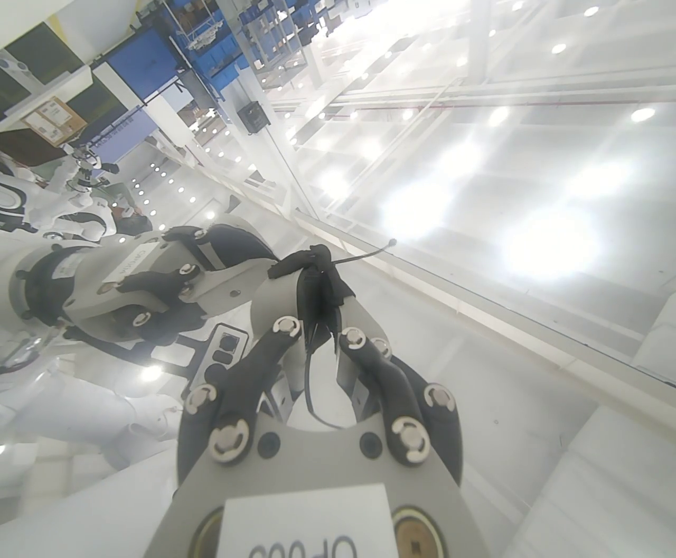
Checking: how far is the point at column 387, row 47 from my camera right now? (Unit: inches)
188.7 in
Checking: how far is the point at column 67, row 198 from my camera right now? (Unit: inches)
58.4 in
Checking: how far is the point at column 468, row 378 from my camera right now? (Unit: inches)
122.7 in
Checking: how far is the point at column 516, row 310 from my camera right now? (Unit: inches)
114.8 in
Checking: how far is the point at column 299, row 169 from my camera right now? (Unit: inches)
208.8 in
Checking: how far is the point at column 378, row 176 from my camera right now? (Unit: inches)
186.5 in
